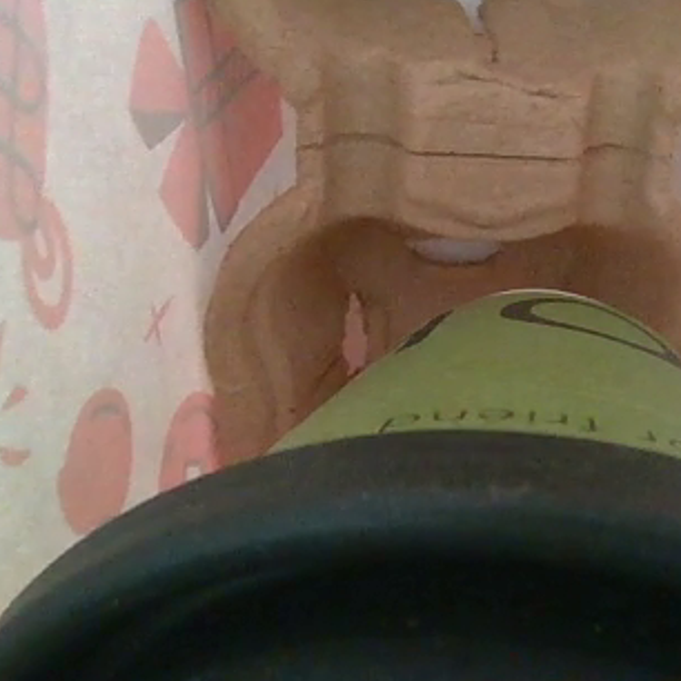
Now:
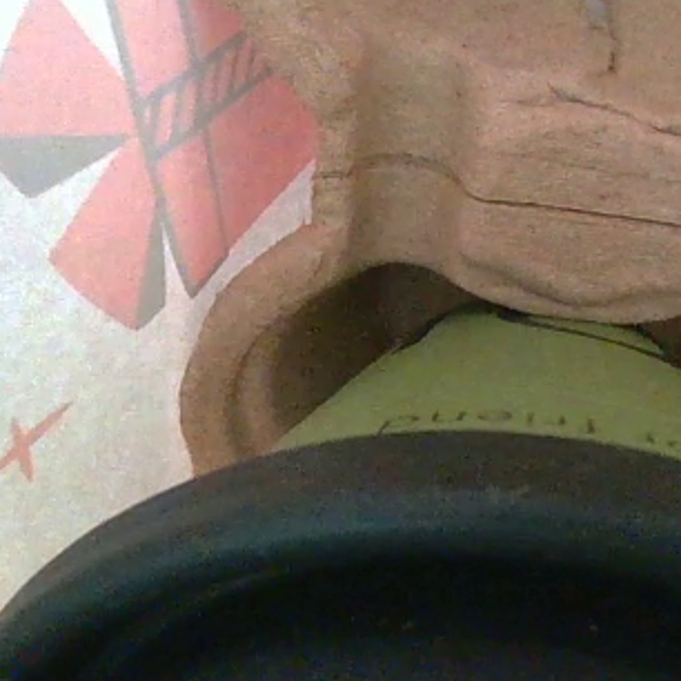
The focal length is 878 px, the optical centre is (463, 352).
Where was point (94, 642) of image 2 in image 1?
on the gripper
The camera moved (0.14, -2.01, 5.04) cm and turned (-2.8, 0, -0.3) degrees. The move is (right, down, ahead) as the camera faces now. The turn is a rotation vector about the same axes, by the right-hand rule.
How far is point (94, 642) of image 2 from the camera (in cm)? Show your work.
Match in image 1: it moves with the camera, so can't triangulate
Depth ≈ 5.9 cm
